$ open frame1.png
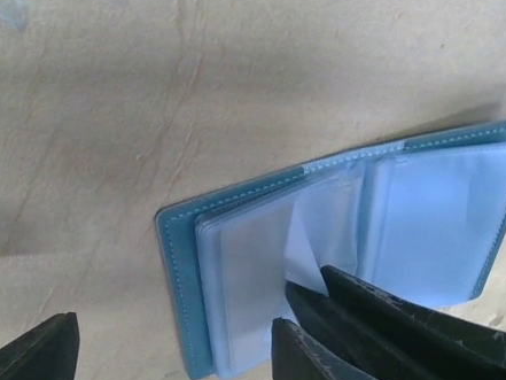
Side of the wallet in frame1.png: right.
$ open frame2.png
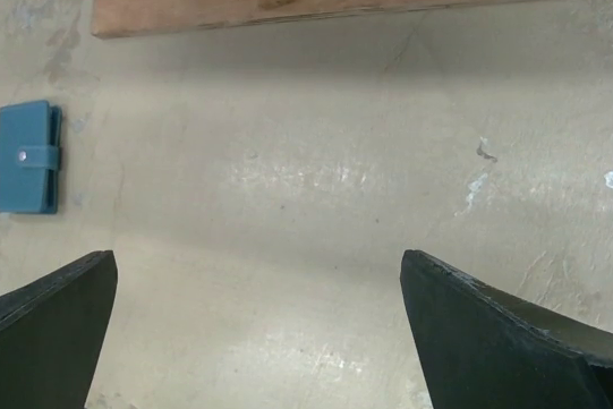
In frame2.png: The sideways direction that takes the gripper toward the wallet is left.
